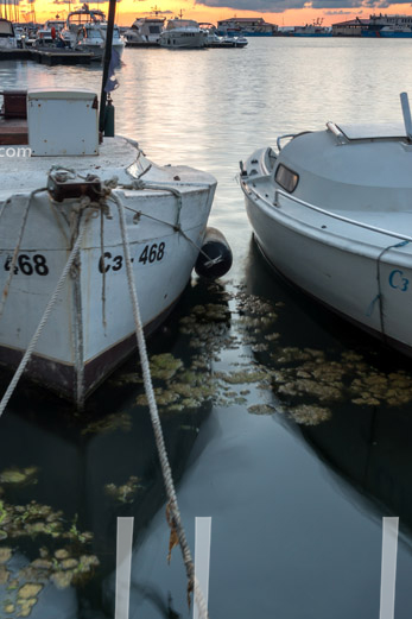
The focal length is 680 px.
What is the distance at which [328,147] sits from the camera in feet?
36.4

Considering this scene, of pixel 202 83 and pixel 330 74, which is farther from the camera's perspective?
pixel 330 74

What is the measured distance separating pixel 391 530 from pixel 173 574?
2.18m

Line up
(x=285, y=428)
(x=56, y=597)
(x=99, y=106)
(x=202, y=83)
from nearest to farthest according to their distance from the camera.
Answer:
(x=56, y=597), (x=285, y=428), (x=99, y=106), (x=202, y=83)

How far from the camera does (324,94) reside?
171 feet

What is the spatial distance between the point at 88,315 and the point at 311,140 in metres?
5.75

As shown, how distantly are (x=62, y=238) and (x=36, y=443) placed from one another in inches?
92.7

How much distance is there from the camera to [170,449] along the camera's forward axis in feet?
25.4

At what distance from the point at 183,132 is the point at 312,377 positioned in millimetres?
24100

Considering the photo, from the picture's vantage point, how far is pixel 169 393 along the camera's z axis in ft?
29.1

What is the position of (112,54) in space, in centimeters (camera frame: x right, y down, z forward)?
(-176, -481, 1286)

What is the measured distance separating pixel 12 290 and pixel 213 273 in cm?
480

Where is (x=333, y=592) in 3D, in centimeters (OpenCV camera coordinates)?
(109, 241, 573)

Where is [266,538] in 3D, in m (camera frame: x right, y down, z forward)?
(0.57, 2.16, 6.36)

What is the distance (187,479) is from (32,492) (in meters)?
1.61

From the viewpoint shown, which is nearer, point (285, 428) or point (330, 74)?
point (285, 428)

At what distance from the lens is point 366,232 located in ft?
30.9

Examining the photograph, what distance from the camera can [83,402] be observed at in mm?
8405

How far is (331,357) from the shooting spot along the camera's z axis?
32.4 feet

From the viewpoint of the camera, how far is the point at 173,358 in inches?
390

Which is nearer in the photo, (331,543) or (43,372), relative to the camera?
(331,543)

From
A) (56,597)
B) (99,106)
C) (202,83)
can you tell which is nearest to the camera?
(56,597)

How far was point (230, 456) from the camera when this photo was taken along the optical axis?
7.66m
